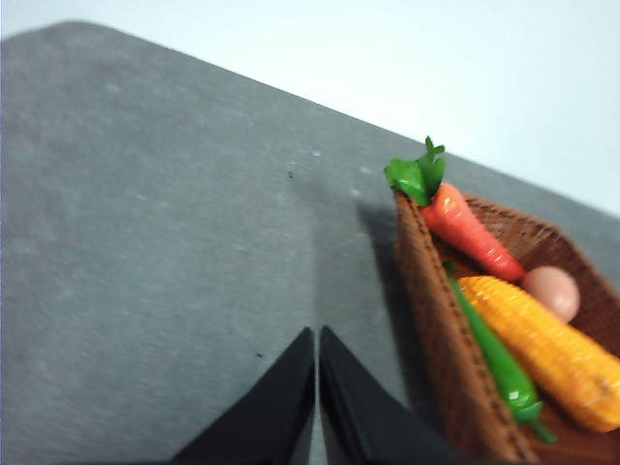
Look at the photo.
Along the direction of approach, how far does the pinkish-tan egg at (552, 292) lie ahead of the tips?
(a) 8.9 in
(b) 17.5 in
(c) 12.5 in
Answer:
(a)
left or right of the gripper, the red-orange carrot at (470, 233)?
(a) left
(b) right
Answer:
(b)
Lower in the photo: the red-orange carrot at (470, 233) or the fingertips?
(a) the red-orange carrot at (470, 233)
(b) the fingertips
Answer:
(b)
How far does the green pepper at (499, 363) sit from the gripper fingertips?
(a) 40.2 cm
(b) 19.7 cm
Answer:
(b)
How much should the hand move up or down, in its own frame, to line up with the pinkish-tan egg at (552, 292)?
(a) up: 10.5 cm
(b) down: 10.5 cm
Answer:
(b)
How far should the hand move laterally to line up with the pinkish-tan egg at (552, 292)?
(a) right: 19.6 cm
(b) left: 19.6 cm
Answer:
(a)
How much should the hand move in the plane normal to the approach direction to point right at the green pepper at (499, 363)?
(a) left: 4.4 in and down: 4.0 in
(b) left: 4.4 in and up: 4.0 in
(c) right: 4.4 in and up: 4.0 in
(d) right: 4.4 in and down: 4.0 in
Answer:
(d)
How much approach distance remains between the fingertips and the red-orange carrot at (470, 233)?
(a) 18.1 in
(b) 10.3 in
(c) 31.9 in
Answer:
(b)
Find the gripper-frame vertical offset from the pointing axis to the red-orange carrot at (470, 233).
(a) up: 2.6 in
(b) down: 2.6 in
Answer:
(b)
